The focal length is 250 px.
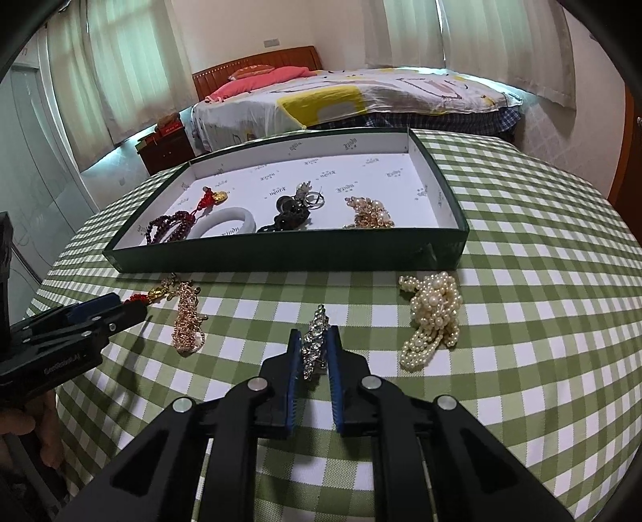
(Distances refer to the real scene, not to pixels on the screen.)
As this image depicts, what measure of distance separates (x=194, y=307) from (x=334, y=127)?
1.753 ft

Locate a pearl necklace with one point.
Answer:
(433,317)

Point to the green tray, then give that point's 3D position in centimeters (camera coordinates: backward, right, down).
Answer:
(281, 257), at (-16.1, -2.0, -1.2)

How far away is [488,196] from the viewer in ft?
0.634

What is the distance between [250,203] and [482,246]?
8.75 inches

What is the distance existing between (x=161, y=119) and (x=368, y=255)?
2419mm

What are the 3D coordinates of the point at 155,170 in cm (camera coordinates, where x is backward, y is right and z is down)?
(-169.8, -137.7, -93.0)

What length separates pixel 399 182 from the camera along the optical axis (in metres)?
0.225

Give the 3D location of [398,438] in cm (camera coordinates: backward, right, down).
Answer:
(-5.0, 2.2, 4.2)

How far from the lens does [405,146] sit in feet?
0.877

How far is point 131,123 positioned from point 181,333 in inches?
99.16

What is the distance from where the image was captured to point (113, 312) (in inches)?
5.08

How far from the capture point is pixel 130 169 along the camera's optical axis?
5.902 ft

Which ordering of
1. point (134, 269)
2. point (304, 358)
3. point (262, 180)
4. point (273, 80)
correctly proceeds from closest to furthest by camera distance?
point (304, 358), point (134, 269), point (262, 180), point (273, 80)

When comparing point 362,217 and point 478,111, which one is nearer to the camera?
point 362,217

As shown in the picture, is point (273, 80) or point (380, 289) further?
point (273, 80)

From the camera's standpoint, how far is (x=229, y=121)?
2.514 ft

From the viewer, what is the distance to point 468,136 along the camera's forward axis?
1.209ft

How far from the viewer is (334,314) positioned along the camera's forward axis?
142mm
